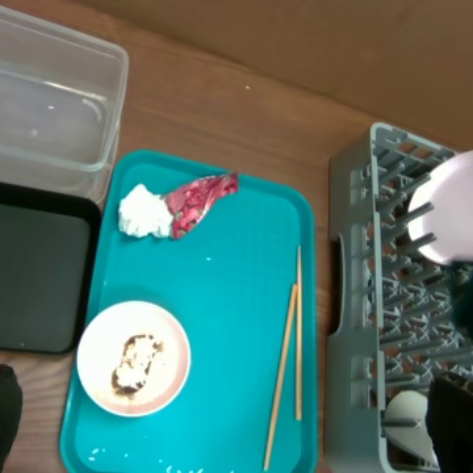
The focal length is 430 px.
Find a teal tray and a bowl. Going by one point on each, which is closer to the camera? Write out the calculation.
Teal tray: pixel (214, 275), depth ~ 57.5 cm
Bowl: pixel (129, 319), depth ~ 48.5 cm
Comparison: 48.5 < 57.5
Answer: bowl
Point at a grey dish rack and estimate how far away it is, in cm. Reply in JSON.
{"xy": [396, 346], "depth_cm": 62.4}
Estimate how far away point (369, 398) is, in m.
0.49
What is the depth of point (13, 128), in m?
0.55
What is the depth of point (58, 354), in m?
0.46
